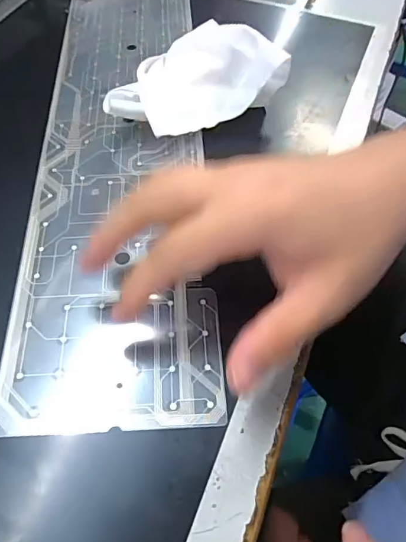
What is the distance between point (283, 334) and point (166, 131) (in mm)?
166

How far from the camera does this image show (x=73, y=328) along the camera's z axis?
0.765 feet

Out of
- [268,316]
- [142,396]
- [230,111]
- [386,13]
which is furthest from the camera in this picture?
[386,13]

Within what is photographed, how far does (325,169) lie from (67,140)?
19.5cm

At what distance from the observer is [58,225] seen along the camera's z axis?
0.887ft

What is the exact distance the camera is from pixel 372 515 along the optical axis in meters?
0.359

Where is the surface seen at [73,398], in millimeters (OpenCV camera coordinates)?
(-63, 62, 213)

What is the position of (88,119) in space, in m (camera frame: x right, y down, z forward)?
(-0.085, -0.111, 0.324)

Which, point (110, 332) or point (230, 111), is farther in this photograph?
point (230, 111)

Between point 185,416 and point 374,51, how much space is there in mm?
344

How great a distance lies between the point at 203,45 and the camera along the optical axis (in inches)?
11.76

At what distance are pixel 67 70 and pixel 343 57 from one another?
233mm

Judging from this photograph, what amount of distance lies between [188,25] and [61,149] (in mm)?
188

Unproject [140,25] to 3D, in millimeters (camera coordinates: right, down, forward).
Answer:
(-56, -220, 395)

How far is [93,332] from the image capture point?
0.760ft

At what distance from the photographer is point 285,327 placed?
7.30 inches

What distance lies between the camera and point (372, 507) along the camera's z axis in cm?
36.4

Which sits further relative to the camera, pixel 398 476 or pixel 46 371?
pixel 398 476

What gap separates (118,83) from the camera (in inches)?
13.84

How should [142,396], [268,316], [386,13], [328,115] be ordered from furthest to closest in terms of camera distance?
[386,13] > [328,115] > [142,396] > [268,316]

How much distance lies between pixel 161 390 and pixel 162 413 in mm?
11

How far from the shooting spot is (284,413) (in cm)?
21.1
